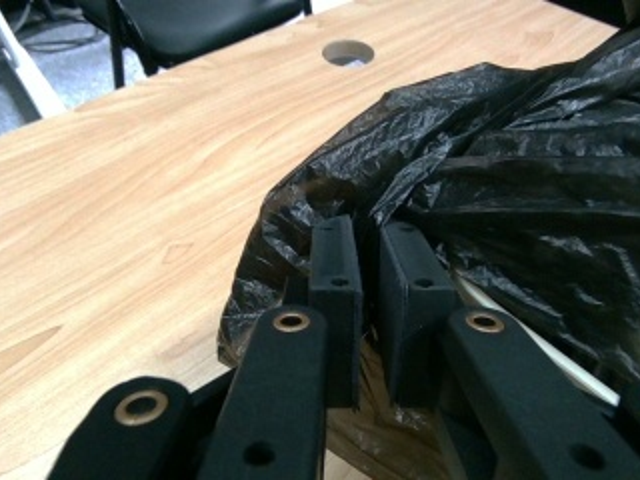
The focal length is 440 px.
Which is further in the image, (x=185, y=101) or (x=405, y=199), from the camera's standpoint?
(x=185, y=101)

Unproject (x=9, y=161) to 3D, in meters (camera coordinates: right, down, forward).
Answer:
(-0.229, -0.058, 0.319)

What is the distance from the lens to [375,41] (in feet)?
1.405

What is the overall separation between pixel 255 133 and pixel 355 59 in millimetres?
141

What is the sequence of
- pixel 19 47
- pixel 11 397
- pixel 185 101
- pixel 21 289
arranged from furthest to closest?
pixel 19 47
pixel 185 101
pixel 21 289
pixel 11 397

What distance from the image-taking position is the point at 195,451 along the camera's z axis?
61 millimetres

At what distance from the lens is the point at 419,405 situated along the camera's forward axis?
0.083 m

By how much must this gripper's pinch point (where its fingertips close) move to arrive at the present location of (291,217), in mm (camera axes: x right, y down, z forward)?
(-18, -14, 11)

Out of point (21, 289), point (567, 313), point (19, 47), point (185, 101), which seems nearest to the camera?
point (567, 313)

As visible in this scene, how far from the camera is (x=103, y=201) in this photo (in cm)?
29.5

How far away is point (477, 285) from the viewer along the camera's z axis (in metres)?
0.097

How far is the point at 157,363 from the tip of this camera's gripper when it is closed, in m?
0.155

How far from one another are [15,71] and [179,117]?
5.016 ft

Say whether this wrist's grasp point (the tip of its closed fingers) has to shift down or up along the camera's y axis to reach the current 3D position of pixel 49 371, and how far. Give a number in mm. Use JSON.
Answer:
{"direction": "down", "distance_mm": 59}

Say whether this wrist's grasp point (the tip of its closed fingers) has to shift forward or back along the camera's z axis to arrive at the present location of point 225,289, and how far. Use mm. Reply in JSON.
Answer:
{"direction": "forward", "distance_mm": 138}

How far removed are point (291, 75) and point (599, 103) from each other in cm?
31.2

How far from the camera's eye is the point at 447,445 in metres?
0.070

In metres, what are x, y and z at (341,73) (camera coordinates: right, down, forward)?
(0.019, -0.151, 0.393)

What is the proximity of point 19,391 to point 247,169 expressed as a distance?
187mm

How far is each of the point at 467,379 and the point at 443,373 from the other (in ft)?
0.038

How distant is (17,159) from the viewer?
12.64 inches

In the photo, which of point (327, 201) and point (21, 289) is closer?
point (327, 201)

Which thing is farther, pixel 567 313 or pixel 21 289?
pixel 21 289

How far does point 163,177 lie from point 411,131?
234mm

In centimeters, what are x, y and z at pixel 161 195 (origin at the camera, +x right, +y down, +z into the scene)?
(-10.9, -3.1, 29.8)

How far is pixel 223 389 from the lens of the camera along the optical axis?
69 millimetres

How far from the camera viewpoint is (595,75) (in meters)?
0.124
